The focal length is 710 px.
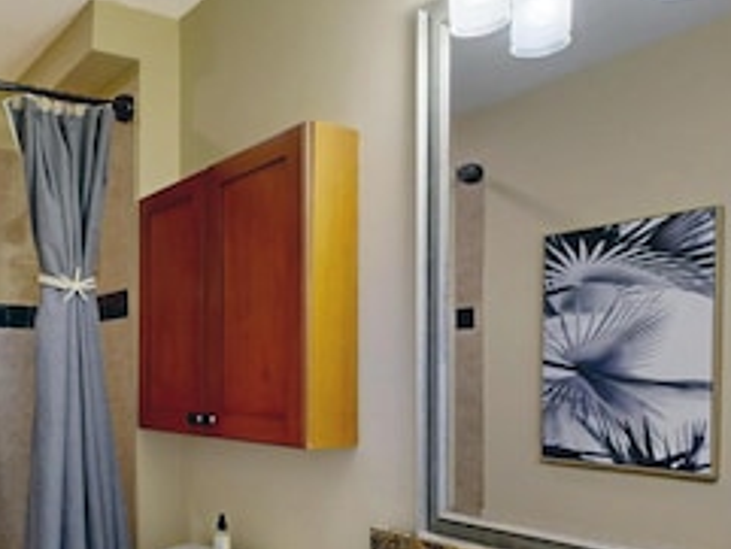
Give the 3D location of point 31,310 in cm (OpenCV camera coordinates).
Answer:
(-135, 13, 264)

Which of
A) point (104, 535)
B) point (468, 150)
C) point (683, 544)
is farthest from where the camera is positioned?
point (104, 535)

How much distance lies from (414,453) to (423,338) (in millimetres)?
247

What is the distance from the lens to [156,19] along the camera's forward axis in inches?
89.3

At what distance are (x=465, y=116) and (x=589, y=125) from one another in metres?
0.24

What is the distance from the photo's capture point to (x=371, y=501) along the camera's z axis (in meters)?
1.64

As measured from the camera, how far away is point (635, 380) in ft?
4.43

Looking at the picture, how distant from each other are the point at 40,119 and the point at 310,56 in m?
0.79

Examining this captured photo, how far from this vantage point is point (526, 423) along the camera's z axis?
147 cm

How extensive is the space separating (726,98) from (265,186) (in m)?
0.84

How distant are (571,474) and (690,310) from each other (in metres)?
0.33

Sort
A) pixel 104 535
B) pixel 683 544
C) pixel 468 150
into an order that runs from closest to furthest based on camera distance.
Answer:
pixel 683 544 < pixel 468 150 < pixel 104 535

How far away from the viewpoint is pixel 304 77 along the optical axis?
1.92 meters

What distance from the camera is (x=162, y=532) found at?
2.08m

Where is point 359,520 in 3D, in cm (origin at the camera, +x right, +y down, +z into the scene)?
(-3, 57, 166)

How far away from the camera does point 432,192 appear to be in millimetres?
1626

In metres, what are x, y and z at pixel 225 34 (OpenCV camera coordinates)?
(-0.43, -0.69, 2.15)

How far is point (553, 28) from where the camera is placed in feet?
5.01

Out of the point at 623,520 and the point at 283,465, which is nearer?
the point at 623,520

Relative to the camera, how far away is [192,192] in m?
1.91

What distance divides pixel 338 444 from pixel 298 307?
1.07 feet

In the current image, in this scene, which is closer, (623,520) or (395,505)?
(623,520)
